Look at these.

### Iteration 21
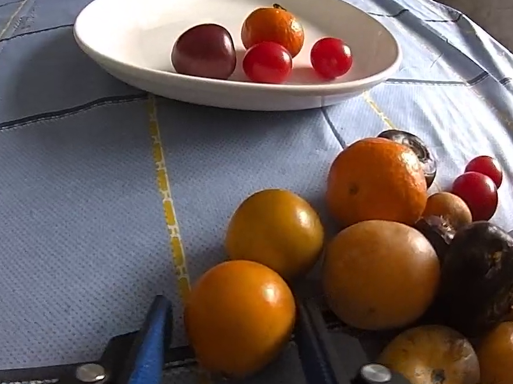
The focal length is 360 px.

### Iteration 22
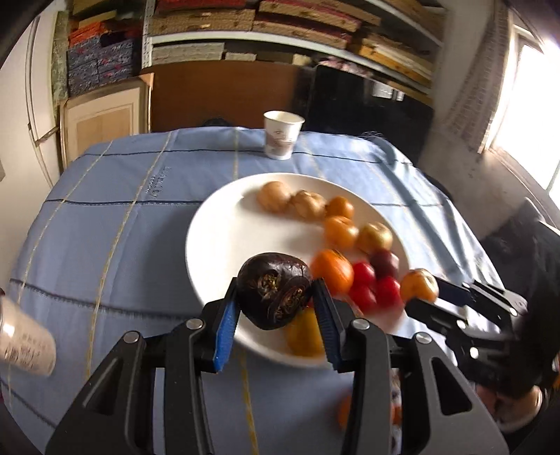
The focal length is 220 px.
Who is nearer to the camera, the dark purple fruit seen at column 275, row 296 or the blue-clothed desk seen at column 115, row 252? dark purple fruit
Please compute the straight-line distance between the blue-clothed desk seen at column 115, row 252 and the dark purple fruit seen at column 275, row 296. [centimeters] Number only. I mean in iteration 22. 22.4
